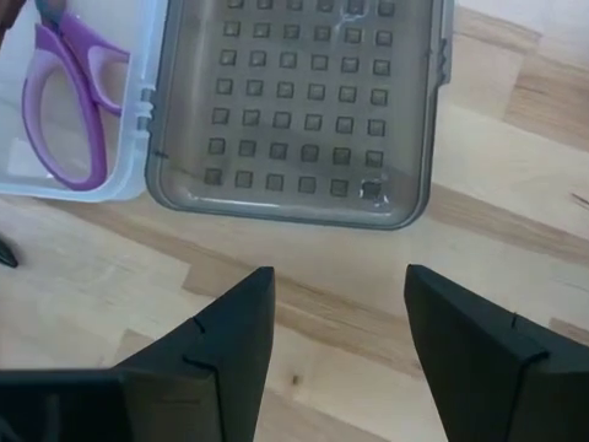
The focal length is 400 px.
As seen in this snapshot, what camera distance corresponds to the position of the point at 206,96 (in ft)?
0.72

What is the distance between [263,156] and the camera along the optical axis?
0.21 metres

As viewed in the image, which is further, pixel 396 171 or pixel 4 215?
pixel 4 215

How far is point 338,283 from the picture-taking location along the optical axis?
211 mm

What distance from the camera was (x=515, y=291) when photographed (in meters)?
0.20

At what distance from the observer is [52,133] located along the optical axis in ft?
0.76

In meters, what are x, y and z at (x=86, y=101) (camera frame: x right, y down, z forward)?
(-0.112, -0.064, 0.220)

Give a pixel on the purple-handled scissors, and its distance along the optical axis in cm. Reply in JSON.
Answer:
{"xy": [65, 101], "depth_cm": 23.2}

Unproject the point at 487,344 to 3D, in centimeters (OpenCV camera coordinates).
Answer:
(3.4, 2.1, 6.8)

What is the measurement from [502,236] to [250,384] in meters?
0.17

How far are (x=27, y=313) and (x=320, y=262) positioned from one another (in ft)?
0.54

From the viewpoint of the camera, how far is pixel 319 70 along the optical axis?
0.22 metres

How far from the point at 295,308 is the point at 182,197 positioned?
0.08m

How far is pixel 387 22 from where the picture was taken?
217mm

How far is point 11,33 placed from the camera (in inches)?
9.58

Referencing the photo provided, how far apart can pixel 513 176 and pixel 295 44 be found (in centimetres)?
13.8

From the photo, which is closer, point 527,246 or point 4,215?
point 527,246
